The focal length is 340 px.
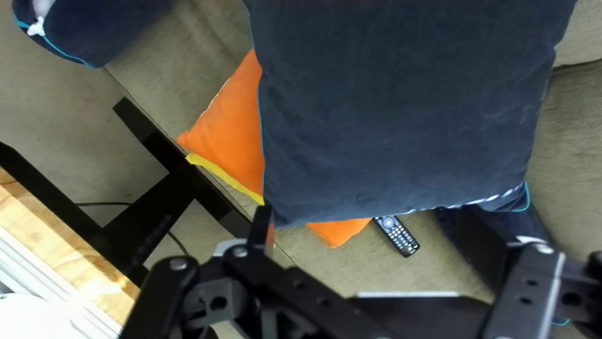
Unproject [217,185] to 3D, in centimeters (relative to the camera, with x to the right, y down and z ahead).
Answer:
(-21.6, 3.4, 86.8)

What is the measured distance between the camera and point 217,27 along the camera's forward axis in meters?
0.713

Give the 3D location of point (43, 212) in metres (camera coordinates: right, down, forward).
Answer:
(-0.404, 0.063, 0.537)

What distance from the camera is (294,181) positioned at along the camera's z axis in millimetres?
471

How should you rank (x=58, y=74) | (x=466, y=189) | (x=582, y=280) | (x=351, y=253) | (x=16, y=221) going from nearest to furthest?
(x=582, y=280) → (x=466, y=189) → (x=16, y=221) → (x=351, y=253) → (x=58, y=74)

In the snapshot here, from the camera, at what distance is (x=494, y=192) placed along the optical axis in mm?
485

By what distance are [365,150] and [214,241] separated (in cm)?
100.9

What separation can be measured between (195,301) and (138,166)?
1261mm

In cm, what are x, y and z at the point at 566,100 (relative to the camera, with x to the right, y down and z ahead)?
(41.6, -11.3, 54.6)

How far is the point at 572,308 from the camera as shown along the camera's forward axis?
0.114m

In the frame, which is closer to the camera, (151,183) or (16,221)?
(16,221)

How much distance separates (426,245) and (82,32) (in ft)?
2.742

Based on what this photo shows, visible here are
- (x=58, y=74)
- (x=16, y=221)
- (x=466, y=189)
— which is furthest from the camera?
(x=58, y=74)

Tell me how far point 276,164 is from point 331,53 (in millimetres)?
168

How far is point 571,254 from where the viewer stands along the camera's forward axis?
739 mm

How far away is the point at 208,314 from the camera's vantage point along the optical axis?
0.370 ft

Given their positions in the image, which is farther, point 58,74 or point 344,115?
point 58,74

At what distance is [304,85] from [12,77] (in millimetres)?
1240

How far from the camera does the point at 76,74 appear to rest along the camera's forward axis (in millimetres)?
1150

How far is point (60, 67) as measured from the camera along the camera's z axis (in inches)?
44.99

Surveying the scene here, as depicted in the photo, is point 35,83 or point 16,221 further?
point 35,83

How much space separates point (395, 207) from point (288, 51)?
9.98 inches

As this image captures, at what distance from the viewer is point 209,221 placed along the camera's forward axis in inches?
49.70
